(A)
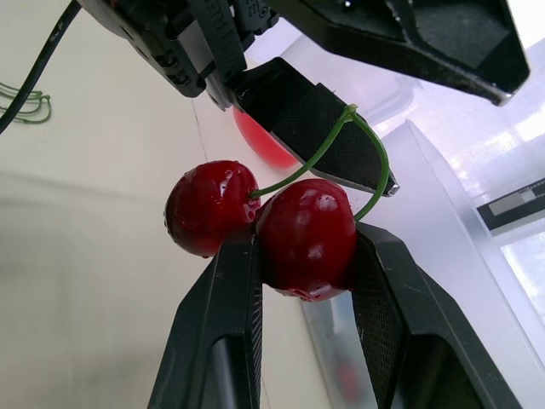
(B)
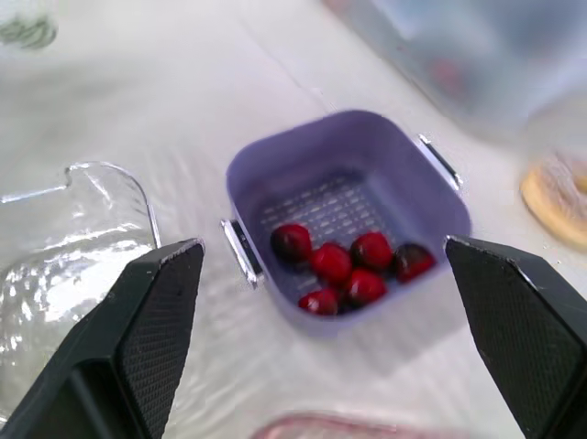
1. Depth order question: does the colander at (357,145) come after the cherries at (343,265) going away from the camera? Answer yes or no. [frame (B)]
Yes
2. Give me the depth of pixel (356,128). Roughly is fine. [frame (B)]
30 centimeters
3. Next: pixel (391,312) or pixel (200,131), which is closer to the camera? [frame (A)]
Pixel (391,312)
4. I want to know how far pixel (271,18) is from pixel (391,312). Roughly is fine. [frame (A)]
11 centimeters
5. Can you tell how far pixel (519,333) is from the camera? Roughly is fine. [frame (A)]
29 centimeters
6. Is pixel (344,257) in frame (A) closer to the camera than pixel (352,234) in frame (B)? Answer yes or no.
Yes
